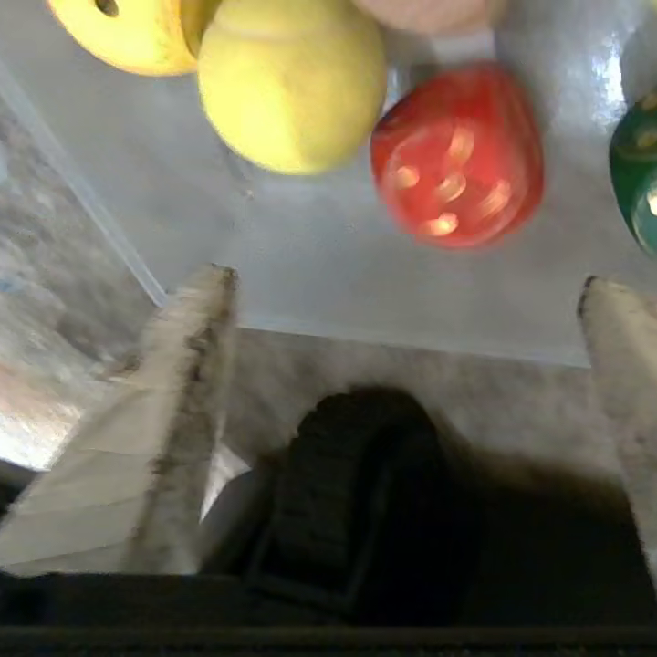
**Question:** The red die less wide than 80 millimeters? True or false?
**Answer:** True.

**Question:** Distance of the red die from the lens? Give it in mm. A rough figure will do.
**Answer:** 185 millimeters.

